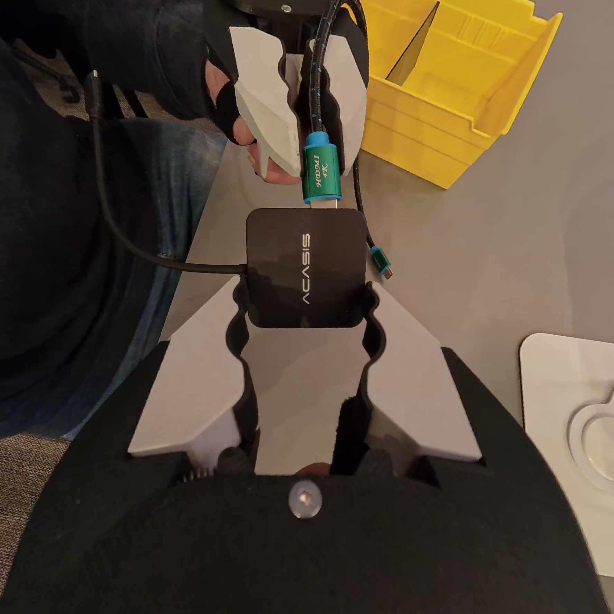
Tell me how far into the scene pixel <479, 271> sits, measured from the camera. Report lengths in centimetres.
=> 35.0 centimetres from the camera.
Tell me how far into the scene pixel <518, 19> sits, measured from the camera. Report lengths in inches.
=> It's about 13.8 inches away.
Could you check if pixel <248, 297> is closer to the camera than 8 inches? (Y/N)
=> Y.
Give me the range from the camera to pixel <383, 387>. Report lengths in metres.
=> Around 0.076 metres.
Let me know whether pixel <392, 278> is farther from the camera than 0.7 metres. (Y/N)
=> N.
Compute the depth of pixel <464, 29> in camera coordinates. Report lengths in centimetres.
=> Its depth is about 37.9 centimetres.
